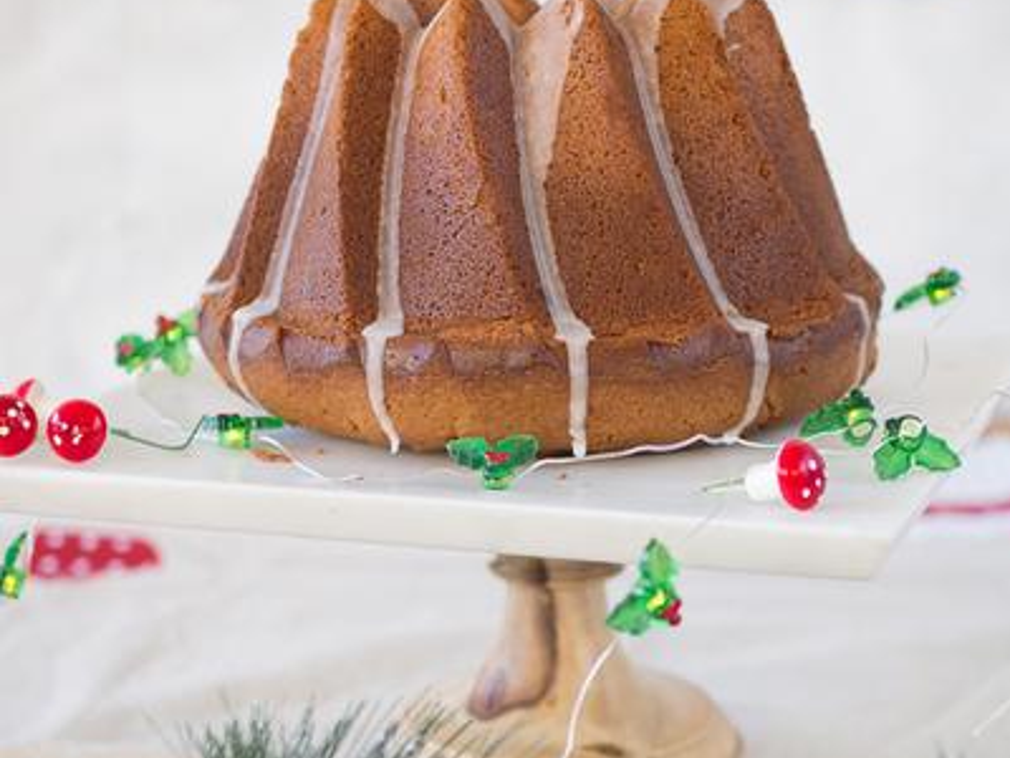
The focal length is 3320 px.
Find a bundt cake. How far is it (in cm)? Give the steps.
Location: (539, 223)
Opposite edges: (236, 228), (842, 218)
Apparent size = √((842 − 236)² + (228 − 218)²) = 606 px
True size ≈ 22.1 cm
Distance from the camera = focal length × true size / apparent size = 3320 × 22.1 / 606 = 121.1 cm
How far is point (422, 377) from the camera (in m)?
1.18
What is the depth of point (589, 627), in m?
1.29
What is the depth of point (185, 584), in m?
1.61
